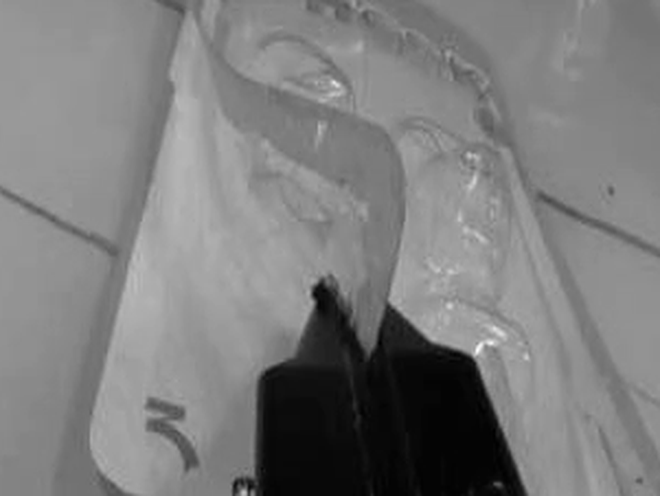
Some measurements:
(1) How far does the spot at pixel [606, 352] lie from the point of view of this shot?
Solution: About 18.1 cm.
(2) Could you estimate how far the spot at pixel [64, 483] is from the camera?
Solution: About 10.9 cm.
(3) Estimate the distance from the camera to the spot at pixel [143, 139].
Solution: About 16.7 cm.
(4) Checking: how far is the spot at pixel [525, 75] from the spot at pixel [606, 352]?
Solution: About 11.3 cm.
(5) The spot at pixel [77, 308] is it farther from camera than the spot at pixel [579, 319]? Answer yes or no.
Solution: No.
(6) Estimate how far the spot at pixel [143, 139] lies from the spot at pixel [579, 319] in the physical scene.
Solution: About 11.5 cm.
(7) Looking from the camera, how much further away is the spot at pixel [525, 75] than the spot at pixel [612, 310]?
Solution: About 7.8 cm.
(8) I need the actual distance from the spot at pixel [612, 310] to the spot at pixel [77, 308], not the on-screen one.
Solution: About 13.9 cm.
